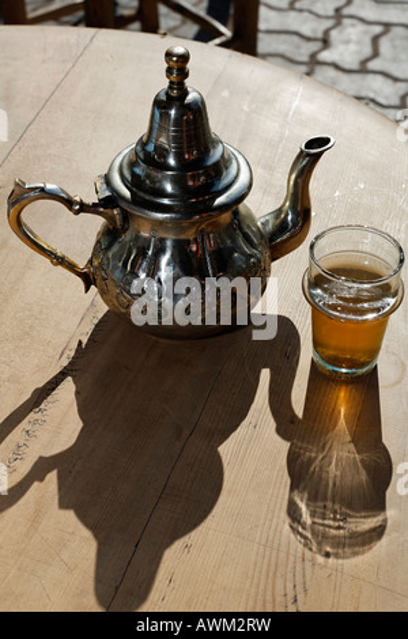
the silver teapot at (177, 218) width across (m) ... 0.19
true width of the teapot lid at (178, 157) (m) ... 0.11
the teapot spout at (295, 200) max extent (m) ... 0.09
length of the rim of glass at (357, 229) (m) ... 0.07
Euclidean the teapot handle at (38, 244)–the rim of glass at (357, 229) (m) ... 0.22
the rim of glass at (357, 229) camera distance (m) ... 0.78
